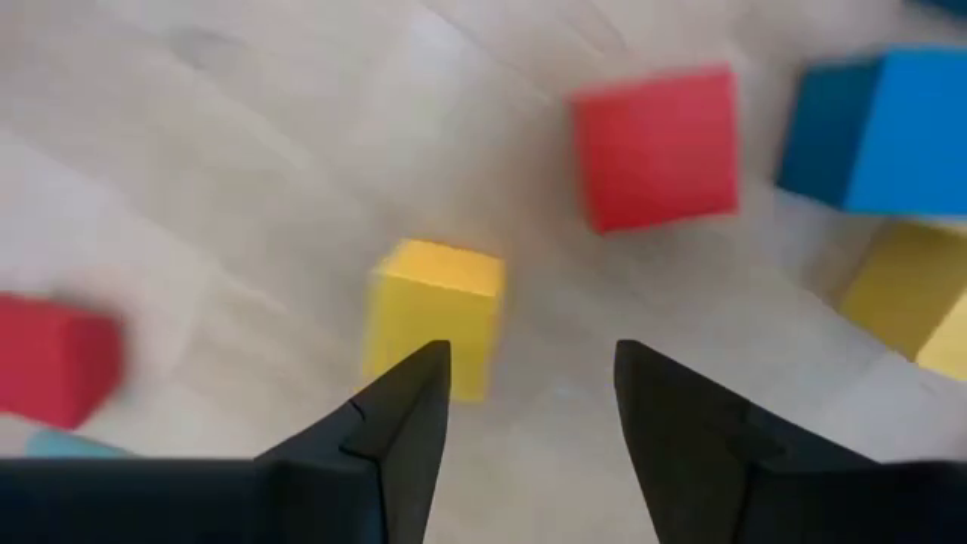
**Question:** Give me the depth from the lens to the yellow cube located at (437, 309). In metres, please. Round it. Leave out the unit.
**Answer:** 0.11

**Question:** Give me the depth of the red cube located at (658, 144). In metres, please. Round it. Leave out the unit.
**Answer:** 0.10

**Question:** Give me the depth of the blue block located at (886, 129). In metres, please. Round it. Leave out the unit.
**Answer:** 0.09

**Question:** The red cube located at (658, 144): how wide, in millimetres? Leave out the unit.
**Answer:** 31

